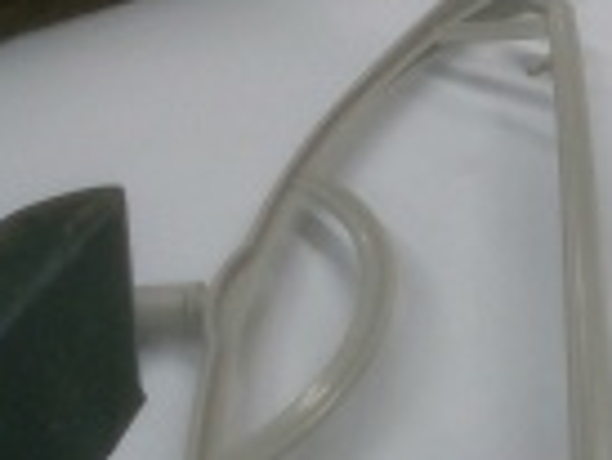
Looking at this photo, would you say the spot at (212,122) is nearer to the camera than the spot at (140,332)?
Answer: Nope.
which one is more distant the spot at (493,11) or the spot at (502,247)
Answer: The spot at (493,11).
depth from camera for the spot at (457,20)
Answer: 38.3 cm.
